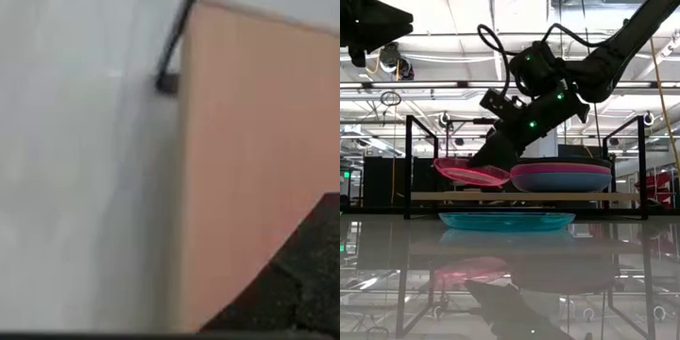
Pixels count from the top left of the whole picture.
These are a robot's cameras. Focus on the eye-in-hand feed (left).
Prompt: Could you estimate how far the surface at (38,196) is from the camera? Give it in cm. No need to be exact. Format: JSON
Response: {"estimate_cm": 19}

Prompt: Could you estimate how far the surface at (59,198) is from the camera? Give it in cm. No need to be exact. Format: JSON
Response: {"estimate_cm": 19}

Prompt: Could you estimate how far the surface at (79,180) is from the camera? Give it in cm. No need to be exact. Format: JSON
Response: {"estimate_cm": 20}

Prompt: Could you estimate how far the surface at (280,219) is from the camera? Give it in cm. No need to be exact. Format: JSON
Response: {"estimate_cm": 15}

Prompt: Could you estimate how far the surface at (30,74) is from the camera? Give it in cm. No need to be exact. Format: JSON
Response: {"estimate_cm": 21}

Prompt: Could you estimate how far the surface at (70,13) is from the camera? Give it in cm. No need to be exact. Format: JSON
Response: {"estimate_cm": 23}

